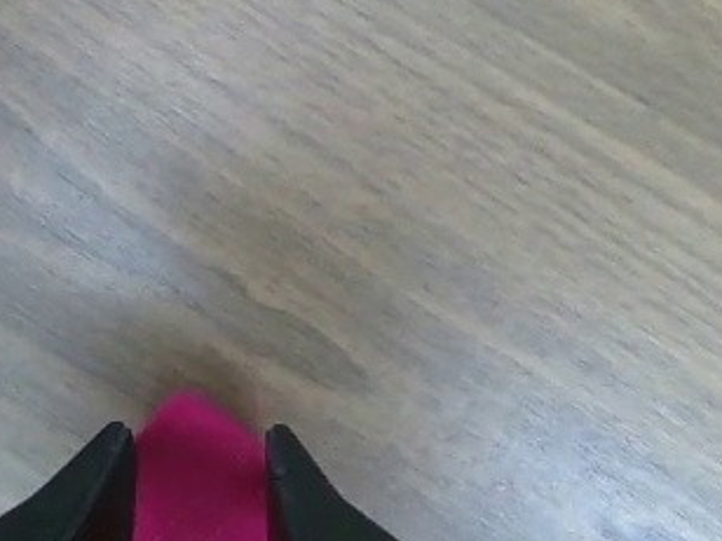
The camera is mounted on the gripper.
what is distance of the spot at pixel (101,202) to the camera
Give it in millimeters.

Somewhere near 154mm.

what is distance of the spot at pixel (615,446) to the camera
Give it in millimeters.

Estimated at 167mm.

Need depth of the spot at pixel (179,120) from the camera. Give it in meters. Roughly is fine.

0.15m or so.

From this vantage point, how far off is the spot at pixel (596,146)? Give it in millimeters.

Looks like 164mm.

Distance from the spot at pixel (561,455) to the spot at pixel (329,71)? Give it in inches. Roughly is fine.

Estimated: 3in.

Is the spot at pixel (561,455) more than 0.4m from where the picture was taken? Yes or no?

no

